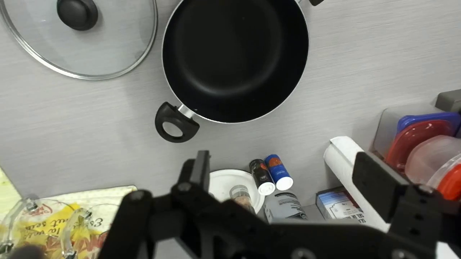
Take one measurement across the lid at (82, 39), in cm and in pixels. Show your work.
Physical size: about 22.8 cm
Endpoints: (16, 39), (153, 39)
Size in the image = 153 - 16 = 137 px
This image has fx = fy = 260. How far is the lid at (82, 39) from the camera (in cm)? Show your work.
Depth = focal length * physical size / size in the image = 260 * 22.8 / 137 = 43.3 cm
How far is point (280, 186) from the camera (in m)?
0.594
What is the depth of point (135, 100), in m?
0.539
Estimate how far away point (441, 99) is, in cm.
64.2
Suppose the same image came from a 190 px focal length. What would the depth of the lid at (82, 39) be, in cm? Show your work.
Depth = focal length * physical size / size in the image = 190 * 22.8 / 137 = 31.6 cm
